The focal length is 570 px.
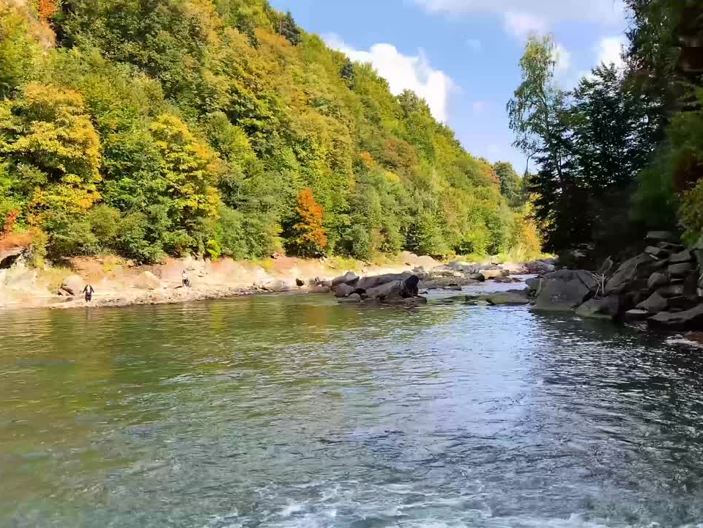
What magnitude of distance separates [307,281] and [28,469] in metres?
42.0

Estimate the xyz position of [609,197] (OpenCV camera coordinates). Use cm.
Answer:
(1433, -368, 3105)

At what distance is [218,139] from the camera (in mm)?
56708

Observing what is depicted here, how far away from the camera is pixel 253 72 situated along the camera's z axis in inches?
2576

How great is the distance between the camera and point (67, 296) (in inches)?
1331

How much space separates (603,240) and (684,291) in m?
12.4

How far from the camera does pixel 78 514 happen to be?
6420mm

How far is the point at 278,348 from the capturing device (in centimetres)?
1728

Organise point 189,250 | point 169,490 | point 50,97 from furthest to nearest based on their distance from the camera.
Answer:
point 189,250, point 50,97, point 169,490

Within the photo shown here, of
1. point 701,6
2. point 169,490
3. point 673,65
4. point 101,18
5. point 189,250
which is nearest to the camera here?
point 169,490

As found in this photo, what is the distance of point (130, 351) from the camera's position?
16.9 meters

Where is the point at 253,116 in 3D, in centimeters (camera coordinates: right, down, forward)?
(-1091, -1641, 6418)

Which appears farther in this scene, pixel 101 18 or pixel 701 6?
pixel 101 18

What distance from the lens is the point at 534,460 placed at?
772 centimetres

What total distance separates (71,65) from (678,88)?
45.1m

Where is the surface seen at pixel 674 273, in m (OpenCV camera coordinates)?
(11.07, 0.34, 19.04)

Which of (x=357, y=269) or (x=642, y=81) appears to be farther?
(x=357, y=269)

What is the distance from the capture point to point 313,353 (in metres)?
16.2

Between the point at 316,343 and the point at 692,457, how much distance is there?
474 inches

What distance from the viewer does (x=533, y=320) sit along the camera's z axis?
22.7 meters

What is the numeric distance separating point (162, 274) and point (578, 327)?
31405mm

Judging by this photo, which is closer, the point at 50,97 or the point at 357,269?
the point at 50,97

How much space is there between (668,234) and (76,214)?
3456cm
